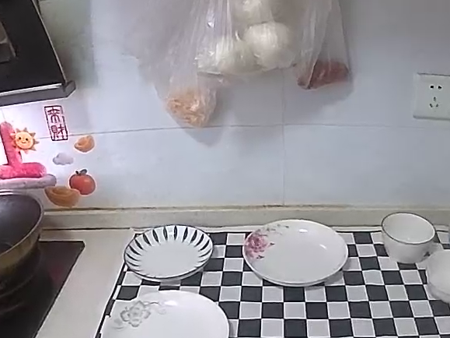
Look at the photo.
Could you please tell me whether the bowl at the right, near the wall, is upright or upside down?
Upright
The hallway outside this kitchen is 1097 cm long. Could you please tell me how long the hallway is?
1097 cm
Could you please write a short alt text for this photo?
Dishes sit on a black and white checkered surface in a kitchen, with plastic bags hanging on the wall behind.
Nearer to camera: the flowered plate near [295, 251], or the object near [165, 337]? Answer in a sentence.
Of the flowered plate near [295, 251] and the object near [165, 337], the camera is closer to the object near [165, 337].
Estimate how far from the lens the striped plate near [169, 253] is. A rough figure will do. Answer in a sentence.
The striped plate near [169, 253] sits 996 millimeters from the camera.
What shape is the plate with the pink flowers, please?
Round
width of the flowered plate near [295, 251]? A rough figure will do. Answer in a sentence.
To fit around the flowered plate near [295, 251], the fingers should spread 213 millimeters.
